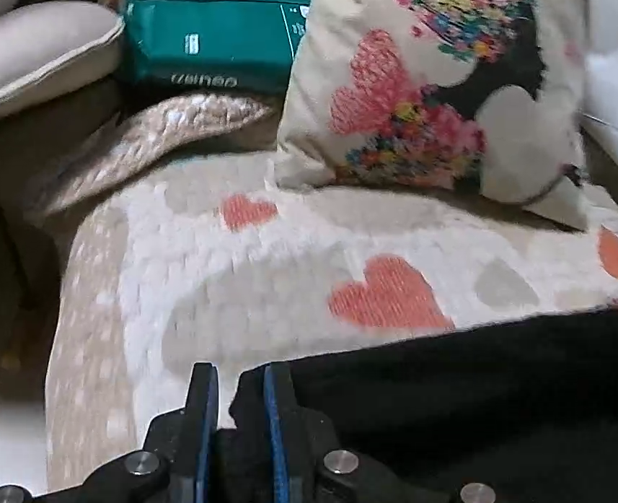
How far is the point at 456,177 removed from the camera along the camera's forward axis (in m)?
0.387

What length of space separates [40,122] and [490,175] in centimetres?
39.3

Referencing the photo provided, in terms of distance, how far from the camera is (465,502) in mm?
65

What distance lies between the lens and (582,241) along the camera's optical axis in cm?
45.4

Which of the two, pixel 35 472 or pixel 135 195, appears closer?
pixel 135 195

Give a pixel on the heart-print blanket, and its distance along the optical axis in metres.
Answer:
(243, 271), 0.304 metres

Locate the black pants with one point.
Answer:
[495, 408]

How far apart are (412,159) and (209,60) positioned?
0.198 meters

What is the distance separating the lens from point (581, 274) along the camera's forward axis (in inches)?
16.28

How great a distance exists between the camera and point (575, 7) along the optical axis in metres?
0.376

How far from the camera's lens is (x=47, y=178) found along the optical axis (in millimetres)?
328

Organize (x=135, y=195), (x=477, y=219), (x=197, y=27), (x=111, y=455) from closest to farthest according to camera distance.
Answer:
(x=111, y=455)
(x=135, y=195)
(x=197, y=27)
(x=477, y=219)

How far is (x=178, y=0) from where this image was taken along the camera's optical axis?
378mm

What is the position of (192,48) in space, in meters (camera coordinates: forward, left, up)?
(0.359, 0.100, 0.183)

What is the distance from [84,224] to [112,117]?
102 millimetres

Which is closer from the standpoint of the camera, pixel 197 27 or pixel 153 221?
pixel 153 221

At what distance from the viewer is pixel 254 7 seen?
40.2cm

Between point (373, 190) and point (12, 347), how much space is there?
0.484 meters

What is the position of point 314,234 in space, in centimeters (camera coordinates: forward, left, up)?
(34.4, -0.5, 1.3)
